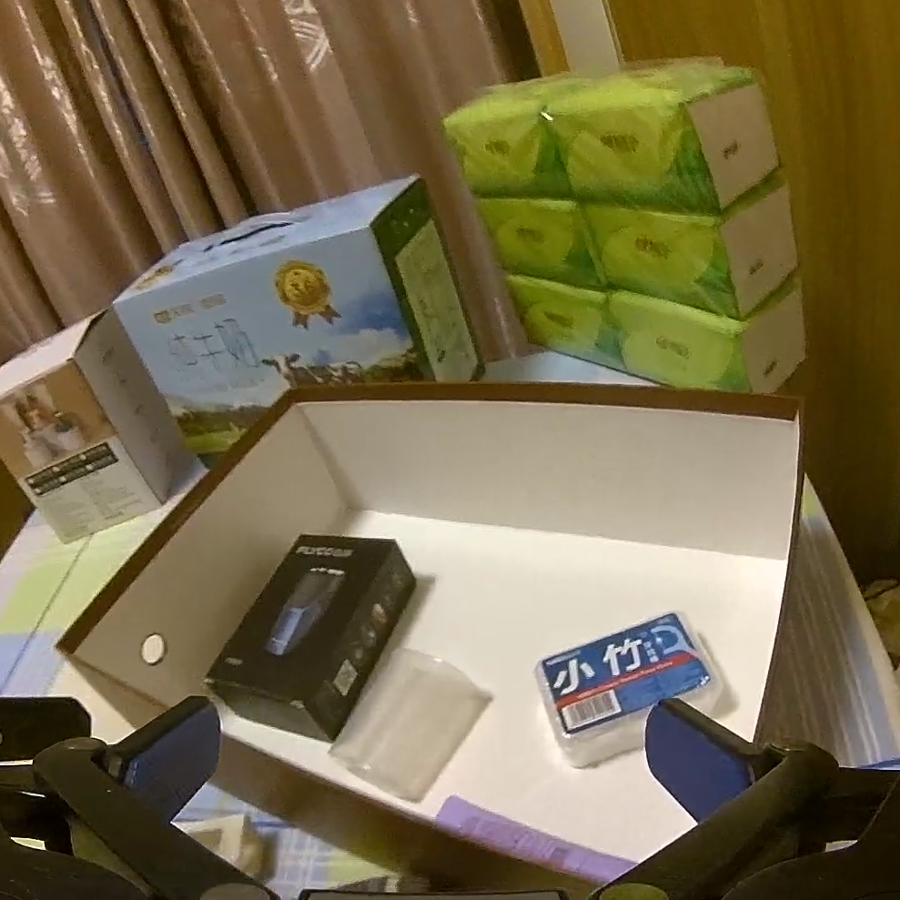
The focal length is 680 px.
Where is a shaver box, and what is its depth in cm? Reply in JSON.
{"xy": [296, 665], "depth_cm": 37.3}
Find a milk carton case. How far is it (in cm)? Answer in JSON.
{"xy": [336, 291], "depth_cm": 48.0}
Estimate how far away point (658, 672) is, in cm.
31.4
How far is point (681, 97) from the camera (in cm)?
32.1
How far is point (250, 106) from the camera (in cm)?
113.8
